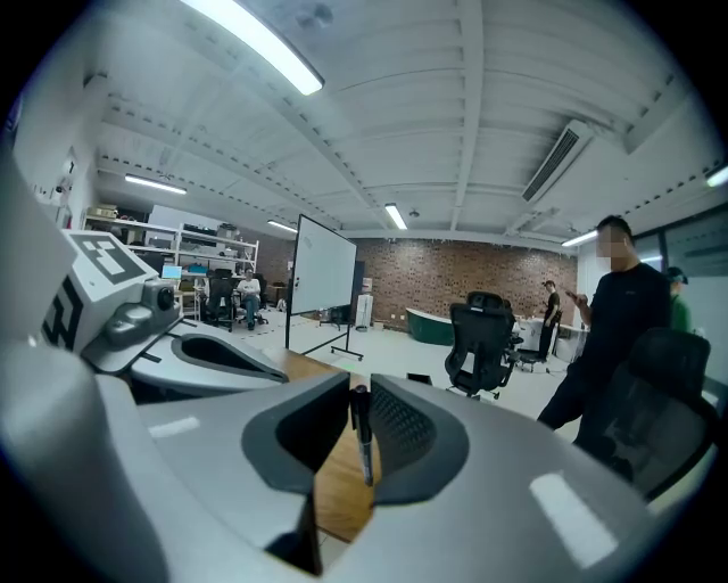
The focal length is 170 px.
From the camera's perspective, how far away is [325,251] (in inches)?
71.10

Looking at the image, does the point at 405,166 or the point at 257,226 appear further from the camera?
the point at 257,226

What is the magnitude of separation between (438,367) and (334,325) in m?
2.760

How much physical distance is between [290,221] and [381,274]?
3.228m

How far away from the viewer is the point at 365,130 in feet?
5.197

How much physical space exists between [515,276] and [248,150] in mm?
5914

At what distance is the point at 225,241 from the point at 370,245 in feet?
12.413

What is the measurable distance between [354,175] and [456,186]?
5.740ft

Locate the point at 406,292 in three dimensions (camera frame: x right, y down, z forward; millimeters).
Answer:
(1107, 82, 4358)

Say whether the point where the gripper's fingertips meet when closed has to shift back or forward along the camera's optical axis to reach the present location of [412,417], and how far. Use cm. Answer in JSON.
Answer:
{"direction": "back", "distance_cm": 3.9}

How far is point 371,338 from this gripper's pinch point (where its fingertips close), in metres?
3.658

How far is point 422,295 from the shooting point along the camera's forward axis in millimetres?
4223

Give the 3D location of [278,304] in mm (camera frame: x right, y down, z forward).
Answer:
(-2697, 493, 5034)

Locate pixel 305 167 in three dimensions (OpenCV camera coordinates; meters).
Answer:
(-0.951, -1.965, 2.364)

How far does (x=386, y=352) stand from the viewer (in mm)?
2968

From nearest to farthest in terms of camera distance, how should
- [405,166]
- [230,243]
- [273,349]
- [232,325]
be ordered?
[273,349]
[405,166]
[232,325]
[230,243]

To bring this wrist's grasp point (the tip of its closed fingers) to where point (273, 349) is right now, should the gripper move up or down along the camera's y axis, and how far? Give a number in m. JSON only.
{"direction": "down", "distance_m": 0.305}

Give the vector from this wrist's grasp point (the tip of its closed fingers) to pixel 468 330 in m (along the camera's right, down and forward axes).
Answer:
(0.850, 0.286, 1.136)

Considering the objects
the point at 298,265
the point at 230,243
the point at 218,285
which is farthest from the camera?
the point at 230,243

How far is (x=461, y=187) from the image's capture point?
2233 mm

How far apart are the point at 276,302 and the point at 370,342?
349.4cm

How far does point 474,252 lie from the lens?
12.525 ft

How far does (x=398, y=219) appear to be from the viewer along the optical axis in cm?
313.8

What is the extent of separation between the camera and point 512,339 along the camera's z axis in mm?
2600

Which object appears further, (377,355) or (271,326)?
(271,326)

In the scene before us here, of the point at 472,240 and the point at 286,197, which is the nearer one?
the point at 286,197

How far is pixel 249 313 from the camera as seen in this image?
9.935 ft
